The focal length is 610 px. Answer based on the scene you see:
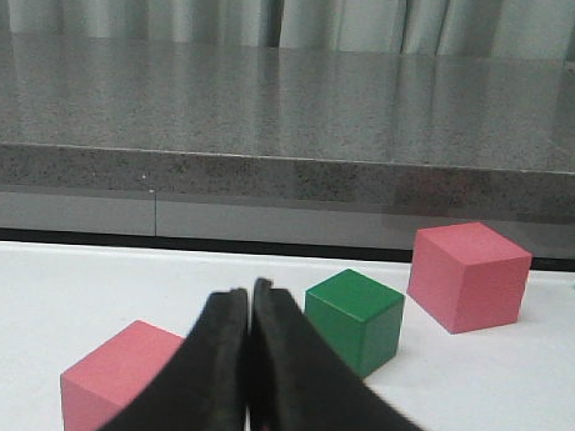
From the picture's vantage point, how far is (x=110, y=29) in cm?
109.8

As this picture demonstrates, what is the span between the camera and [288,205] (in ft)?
1.819

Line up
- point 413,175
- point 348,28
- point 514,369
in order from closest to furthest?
point 514,369 < point 413,175 < point 348,28

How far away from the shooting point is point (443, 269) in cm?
47.6

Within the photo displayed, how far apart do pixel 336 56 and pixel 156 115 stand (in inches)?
19.95

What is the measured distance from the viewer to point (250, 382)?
11.1 cm

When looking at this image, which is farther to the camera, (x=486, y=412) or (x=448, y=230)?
(x=448, y=230)

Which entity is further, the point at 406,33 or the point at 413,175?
the point at 406,33

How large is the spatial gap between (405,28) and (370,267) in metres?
0.720

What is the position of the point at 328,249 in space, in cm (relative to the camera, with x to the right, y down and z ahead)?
(3.8, 3.2, 58.0)

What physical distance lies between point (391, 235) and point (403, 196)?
45 millimetres

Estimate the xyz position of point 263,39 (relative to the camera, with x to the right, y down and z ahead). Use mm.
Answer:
(-45, -330, 1135)

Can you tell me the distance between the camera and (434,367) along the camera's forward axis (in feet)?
1.437

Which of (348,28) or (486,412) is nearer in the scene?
(486,412)

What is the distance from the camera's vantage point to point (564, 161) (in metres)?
0.562

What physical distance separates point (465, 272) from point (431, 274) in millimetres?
39

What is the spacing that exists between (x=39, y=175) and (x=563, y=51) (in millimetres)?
982

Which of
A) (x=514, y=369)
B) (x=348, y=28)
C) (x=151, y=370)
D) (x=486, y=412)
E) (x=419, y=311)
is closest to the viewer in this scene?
(x=151, y=370)

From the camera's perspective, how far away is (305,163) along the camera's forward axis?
52.8cm

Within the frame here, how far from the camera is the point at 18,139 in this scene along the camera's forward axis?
52.8 cm

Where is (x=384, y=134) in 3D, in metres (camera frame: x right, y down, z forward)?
(0.096, -0.081, 0.614)

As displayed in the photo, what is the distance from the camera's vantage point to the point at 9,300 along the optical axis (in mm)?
473

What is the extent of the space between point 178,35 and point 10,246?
67.9 centimetres
